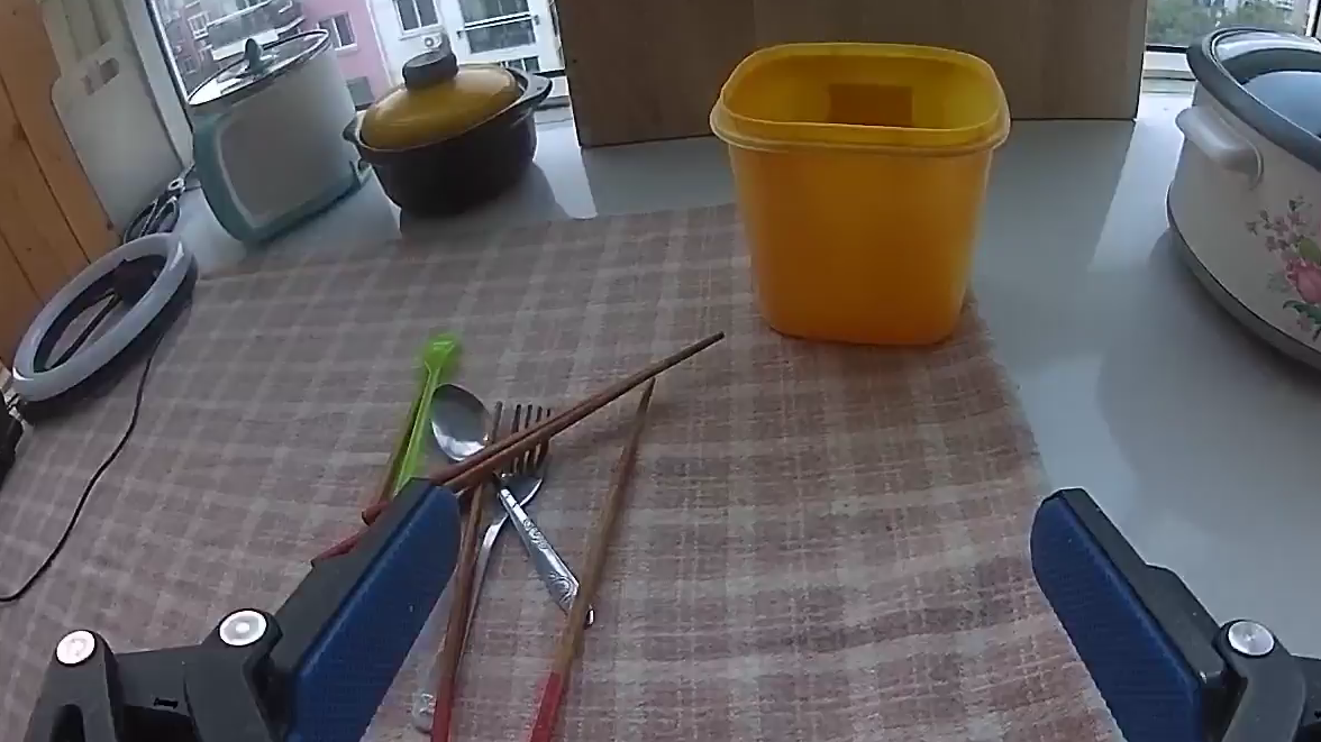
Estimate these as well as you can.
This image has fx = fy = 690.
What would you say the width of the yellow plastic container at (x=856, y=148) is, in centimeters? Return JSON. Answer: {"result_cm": 12.1}
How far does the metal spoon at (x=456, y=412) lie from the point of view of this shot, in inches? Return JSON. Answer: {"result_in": 14.0}
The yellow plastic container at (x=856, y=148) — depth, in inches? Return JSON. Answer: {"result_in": 11.8}
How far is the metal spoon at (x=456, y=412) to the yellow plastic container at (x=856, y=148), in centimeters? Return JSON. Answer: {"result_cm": 25.4}
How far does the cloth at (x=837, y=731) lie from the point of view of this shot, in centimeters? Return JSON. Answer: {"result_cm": 22.6}
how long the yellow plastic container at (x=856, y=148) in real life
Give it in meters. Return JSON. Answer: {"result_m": 0.174}
